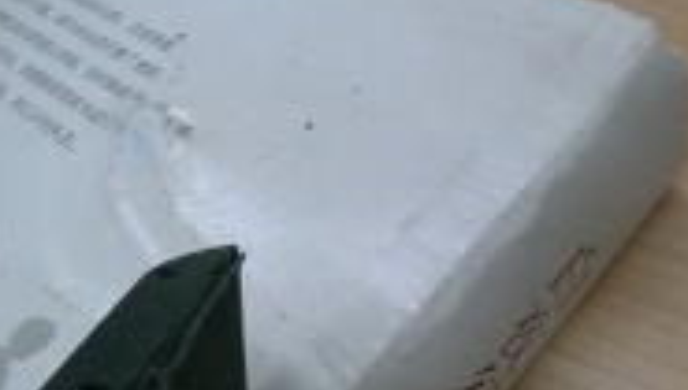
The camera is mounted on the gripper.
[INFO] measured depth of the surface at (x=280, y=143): 13.2cm
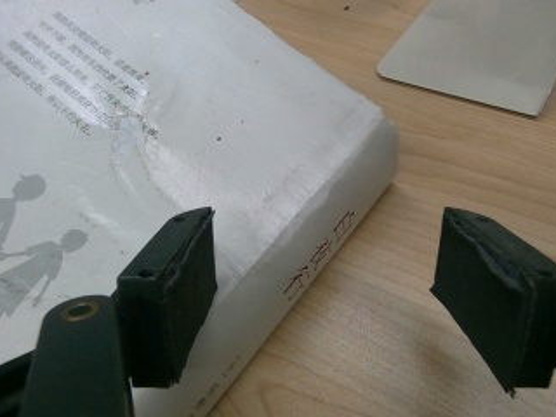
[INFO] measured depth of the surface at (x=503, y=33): 19.6cm
